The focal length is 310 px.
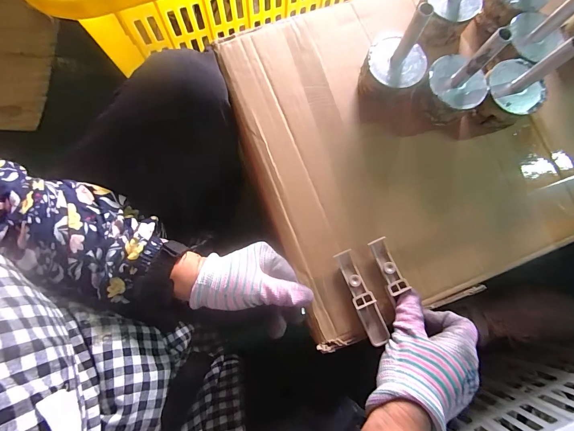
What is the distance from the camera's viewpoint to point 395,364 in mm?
266

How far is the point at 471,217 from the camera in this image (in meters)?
0.350

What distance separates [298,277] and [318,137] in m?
0.158

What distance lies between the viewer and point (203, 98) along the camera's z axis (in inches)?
13.23

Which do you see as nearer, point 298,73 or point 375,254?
point 375,254

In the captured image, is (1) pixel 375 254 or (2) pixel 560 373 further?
(2) pixel 560 373

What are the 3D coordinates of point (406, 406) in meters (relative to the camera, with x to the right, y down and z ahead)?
(0.092, 0.147, 0.242)

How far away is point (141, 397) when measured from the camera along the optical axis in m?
0.293

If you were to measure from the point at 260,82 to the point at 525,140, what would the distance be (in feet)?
1.032

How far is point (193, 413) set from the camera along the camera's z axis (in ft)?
1.159

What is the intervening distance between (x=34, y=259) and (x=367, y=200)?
0.328m

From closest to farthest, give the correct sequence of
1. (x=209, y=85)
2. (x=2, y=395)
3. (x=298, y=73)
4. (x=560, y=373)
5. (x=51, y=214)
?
(x=2, y=395) < (x=51, y=214) < (x=209, y=85) < (x=298, y=73) < (x=560, y=373)

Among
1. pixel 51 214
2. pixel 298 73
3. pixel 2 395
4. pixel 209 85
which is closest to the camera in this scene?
pixel 2 395

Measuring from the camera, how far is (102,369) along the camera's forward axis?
28.3cm

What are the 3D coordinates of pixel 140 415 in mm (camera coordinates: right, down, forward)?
(-135, 184, 290)

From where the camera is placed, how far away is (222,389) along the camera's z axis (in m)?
0.379

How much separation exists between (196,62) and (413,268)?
0.313 meters

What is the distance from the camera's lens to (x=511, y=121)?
340mm

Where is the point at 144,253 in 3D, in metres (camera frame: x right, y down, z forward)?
(-0.137, 0.037, 0.303)

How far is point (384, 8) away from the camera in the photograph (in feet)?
1.299

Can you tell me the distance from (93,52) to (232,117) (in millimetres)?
655

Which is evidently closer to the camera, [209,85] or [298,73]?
[209,85]

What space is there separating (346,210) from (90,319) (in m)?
0.279
